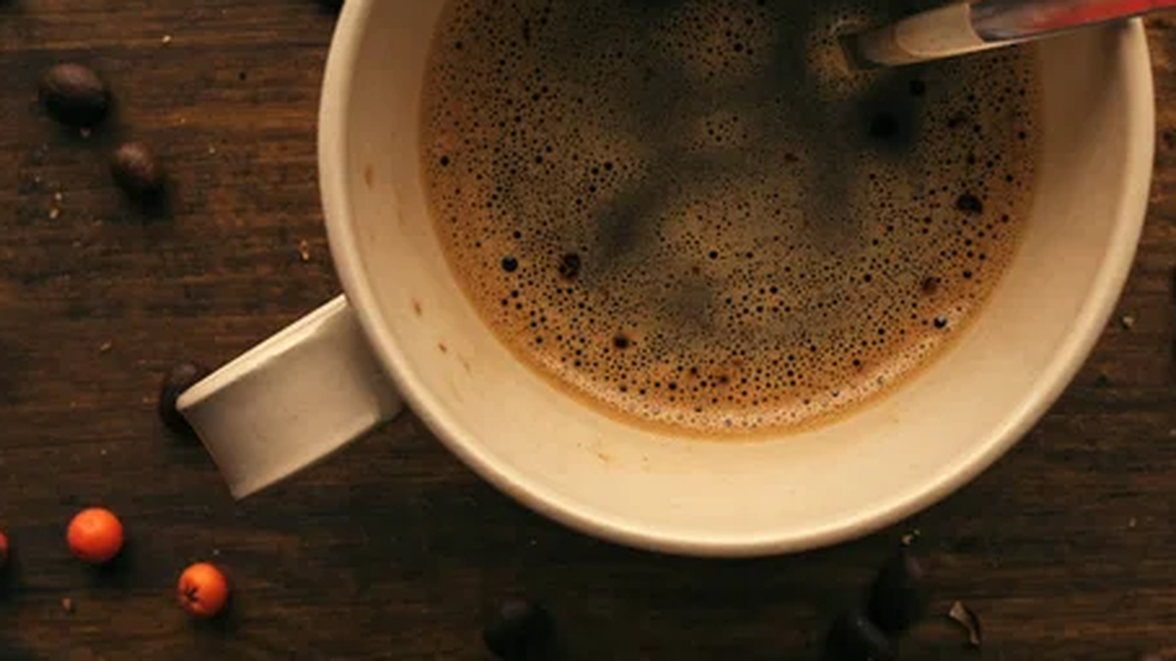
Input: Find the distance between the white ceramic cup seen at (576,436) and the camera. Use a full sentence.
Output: The camera is separated from the white ceramic cup seen at (576,436) by 29.7 centimeters.
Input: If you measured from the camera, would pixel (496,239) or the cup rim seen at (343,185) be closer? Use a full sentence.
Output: In the depth comparison of pixel (496,239) and the cup rim seen at (343,185), the closer one is the cup rim seen at (343,185).
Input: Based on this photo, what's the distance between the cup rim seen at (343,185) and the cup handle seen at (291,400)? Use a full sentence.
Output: A straight line from the cup rim seen at (343,185) to the cup handle seen at (291,400) would be 2.5 centimeters long.
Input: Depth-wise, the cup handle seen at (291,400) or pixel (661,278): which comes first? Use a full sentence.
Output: Of pixel (661,278) and the cup handle seen at (291,400), the one nearer the lens is the cup handle seen at (291,400).
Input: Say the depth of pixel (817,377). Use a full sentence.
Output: The distance from the camera to pixel (817,377) is 31.7 centimeters.
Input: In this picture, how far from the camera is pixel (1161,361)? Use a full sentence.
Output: From where the picture was taken, pixel (1161,361) is about 33.1 centimeters away.
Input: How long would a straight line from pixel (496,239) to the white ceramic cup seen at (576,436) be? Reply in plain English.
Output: Straight-line distance, pixel (496,239) to the white ceramic cup seen at (576,436): 3.2 centimeters.
